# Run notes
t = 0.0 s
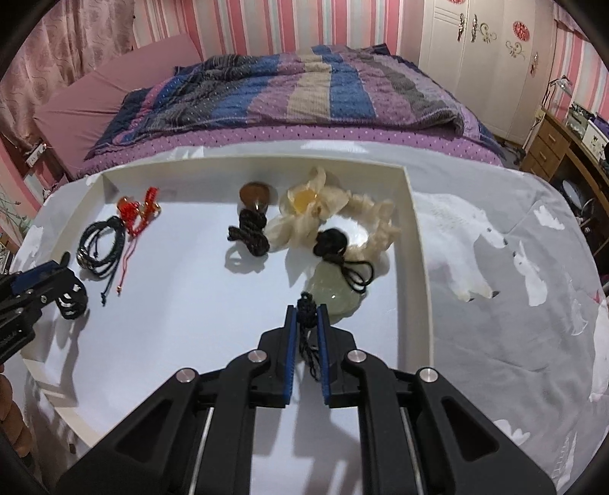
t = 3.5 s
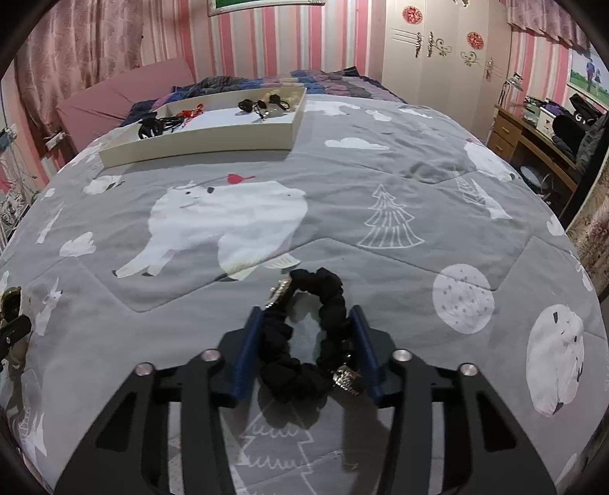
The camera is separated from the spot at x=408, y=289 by 13.8 cm.
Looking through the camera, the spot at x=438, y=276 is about 14.4 cm away.
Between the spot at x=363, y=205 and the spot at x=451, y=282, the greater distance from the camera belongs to the spot at x=363, y=205.
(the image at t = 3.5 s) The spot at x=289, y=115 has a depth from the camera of 35.1 cm.
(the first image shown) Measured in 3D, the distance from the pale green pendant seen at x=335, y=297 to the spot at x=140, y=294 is 14.5 cm.
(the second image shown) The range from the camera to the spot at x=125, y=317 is 12.0 cm.
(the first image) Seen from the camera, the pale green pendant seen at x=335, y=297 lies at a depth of 13.3 cm.
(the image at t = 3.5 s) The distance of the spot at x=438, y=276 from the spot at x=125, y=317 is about 21.8 cm.
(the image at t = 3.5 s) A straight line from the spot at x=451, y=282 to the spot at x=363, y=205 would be 9.5 cm long.
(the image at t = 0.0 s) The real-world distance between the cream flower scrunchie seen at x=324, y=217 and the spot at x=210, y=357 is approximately 11.1 cm.
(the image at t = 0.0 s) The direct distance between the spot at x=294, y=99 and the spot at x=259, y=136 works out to 22.6 cm.
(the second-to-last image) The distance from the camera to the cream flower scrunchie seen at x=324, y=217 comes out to 14.0 cm.
